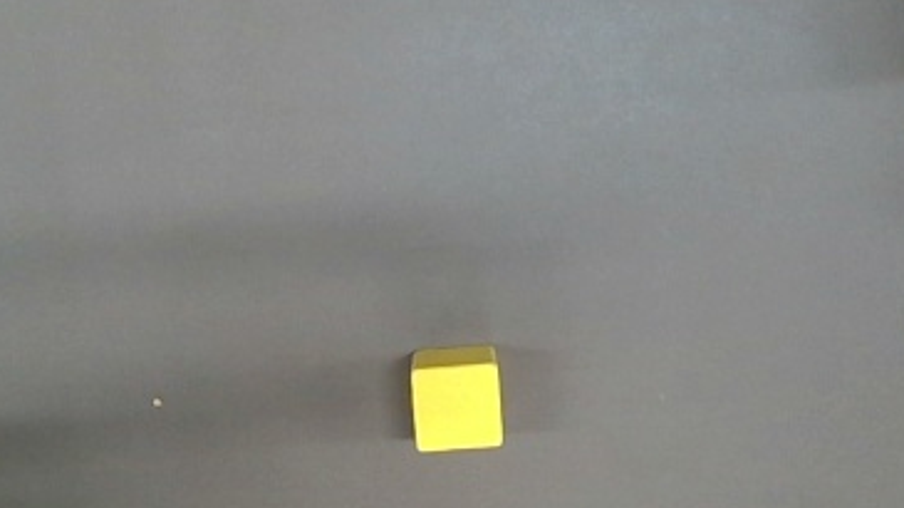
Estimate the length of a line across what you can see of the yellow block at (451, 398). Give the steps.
True size ≈ 4.8 cm
Edge pixels: (415, 402), (498, 395)
Size in the image = √((498 - 415)² + (402 - 395)²) = 83 px
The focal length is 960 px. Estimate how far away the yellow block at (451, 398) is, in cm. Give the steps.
Depth = focal length · true size / size in the image = 960 · 4.8 / 83 = 55.5 cm
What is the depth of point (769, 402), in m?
0.586
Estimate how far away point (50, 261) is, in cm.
58.4
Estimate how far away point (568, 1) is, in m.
0.556
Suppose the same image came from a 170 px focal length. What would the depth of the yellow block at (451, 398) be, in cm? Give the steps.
Depth = focal length · true size / size in the image = 170 · 4.8 / 83 = 9.8 cm
